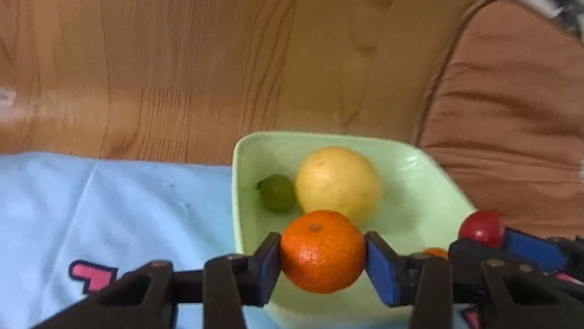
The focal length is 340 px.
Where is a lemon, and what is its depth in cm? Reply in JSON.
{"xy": [338, 184], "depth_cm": 23.3}
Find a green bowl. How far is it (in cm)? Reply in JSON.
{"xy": [246, 167], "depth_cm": 25.5}
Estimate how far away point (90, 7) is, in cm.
23.0
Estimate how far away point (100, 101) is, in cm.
28.9
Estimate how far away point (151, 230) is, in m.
0.225
